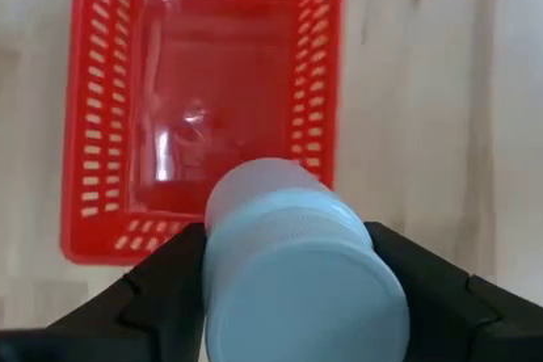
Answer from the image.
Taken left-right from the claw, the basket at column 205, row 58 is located 3.6 cm to the left.
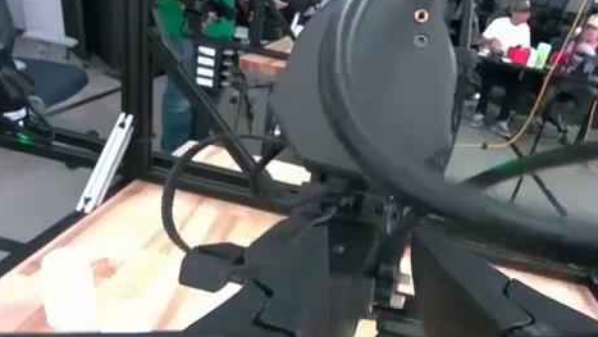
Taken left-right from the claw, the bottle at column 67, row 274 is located 25.7 cm to the left.
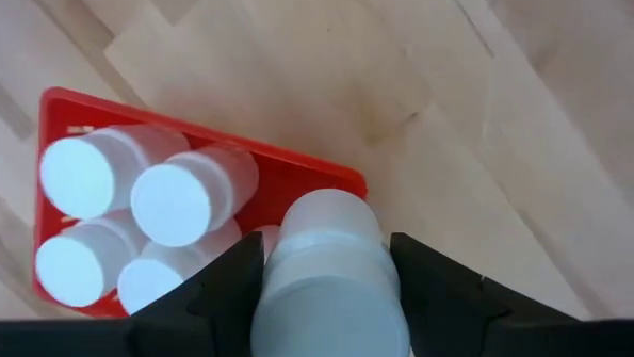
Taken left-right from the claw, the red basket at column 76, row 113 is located 11.3 cm to the left.
